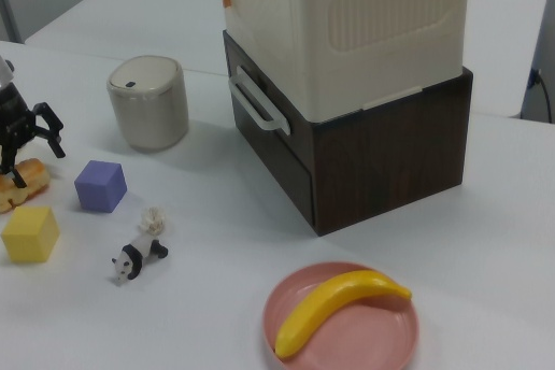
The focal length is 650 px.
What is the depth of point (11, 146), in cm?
110.2
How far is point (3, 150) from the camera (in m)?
1.123
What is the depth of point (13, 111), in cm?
108.9
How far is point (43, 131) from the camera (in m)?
1.147
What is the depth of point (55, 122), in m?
1.171
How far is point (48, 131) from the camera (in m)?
1.160
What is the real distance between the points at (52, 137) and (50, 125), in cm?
3.1
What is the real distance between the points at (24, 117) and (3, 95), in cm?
6.6
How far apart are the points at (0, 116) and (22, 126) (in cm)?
5.2
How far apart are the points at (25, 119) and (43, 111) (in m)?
0.039
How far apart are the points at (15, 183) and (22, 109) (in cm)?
12.7
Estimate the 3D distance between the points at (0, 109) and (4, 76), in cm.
5.4
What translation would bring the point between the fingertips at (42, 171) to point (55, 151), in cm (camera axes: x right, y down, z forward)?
1.7, -3.5, 2.5
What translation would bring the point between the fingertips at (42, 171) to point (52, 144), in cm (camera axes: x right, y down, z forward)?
1.2, -4.7, 1.9
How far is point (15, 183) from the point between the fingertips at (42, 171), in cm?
5.9
